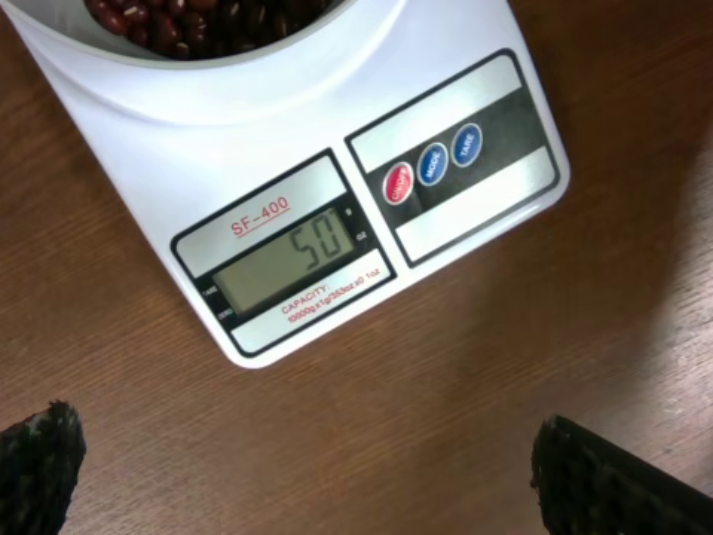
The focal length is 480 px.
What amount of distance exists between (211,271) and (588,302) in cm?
16.2

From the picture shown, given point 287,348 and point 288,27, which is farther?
point 287,348

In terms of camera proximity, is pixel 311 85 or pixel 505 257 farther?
pixel 505 257

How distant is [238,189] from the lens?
17.0cm

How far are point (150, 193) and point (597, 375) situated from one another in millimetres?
205

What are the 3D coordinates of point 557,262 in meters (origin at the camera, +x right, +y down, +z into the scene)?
(0.086, -0.002, 0.215)

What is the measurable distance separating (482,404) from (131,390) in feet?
0.504

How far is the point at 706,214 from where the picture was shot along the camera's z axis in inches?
8.67

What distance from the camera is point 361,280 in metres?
0.187

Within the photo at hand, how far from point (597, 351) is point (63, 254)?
23.4 centimetres

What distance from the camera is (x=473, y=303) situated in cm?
21.3

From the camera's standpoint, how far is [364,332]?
0.208 m

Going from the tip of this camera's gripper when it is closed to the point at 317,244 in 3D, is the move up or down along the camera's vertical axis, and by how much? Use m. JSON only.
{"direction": "up", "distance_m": 0.043}

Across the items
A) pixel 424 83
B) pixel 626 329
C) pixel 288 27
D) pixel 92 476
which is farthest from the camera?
pixel 626 329

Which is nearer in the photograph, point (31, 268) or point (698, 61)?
point (31, 268)

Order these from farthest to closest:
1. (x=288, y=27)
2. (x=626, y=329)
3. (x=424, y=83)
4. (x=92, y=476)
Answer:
(x=626, y=329) > (x=92, y=476) > (x=424, y=83) > (x=288, y=27)

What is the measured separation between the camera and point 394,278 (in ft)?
0.623

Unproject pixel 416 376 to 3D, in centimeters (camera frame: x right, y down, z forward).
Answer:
(2.6, 4.8, 21.4)

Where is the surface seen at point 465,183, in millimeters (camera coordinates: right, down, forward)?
(41, -32, 186)

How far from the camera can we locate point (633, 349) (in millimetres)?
226

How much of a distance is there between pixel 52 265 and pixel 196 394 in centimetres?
8.0

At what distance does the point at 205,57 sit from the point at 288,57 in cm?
2.5

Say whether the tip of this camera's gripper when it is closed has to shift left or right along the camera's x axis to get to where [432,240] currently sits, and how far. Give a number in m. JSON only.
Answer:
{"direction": "right", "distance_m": 0.038}

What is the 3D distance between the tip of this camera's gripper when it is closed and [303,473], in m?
0.133

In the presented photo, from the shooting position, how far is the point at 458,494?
225mm

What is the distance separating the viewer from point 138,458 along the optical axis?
20.3 centimetres

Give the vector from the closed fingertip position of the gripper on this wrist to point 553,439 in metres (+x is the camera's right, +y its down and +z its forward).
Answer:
(0.047, 0.000, 0.003)
